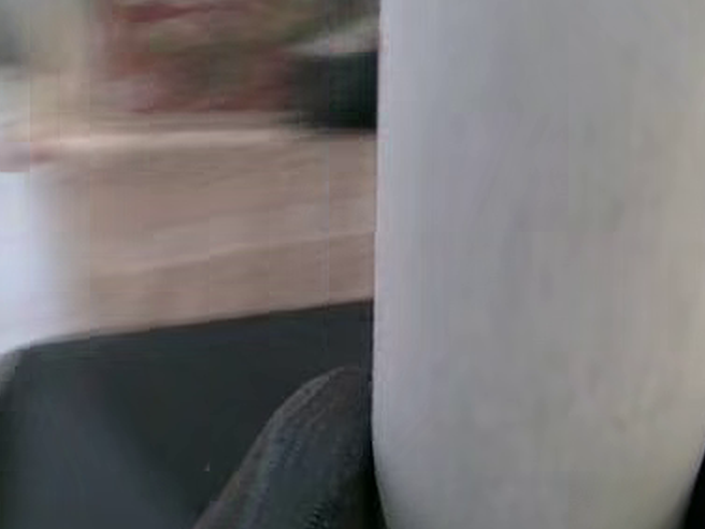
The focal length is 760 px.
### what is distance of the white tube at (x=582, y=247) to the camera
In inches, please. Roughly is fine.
about 2 in

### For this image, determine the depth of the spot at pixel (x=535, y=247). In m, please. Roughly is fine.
about 0.06 m

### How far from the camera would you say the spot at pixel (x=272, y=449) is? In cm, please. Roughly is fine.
about 7 cm

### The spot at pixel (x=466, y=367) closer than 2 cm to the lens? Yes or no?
no

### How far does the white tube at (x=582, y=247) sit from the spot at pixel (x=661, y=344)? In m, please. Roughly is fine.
about 0.01 m

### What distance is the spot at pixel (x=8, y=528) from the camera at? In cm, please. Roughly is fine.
about 28 cm

